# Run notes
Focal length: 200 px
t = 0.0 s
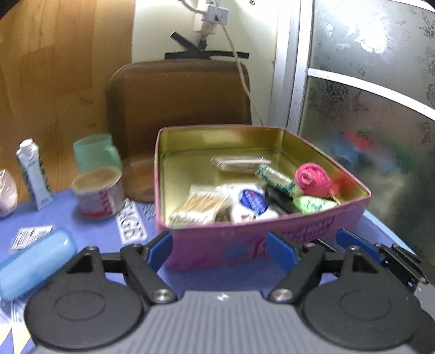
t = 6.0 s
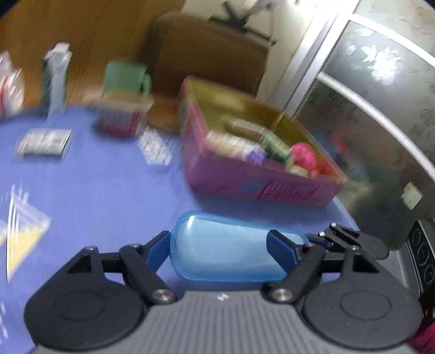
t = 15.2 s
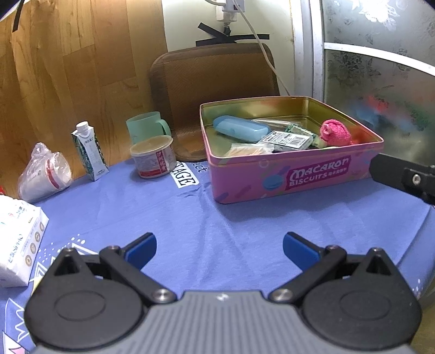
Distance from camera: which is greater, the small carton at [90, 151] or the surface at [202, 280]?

The small carton at [90, 151]

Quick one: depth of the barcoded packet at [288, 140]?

33.0 cm

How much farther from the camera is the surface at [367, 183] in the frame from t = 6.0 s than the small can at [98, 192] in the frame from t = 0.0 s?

23.0 cm

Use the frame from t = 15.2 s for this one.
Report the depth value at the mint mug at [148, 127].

38.9 cm

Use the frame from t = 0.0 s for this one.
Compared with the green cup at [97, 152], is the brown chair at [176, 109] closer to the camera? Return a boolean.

False

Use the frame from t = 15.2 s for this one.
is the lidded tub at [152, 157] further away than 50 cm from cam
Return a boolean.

False

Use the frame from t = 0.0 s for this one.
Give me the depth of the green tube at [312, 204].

26.4 cm

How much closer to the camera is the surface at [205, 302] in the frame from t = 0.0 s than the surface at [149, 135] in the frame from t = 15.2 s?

34.0 cm

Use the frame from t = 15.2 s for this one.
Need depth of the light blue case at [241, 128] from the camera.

40.8 cm

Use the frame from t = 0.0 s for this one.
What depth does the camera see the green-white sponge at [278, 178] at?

30.8 cm

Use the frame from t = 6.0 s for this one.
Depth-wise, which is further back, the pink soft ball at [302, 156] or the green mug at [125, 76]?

The pink soft ball

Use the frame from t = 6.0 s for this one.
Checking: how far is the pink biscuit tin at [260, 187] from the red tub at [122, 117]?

22.6 cm

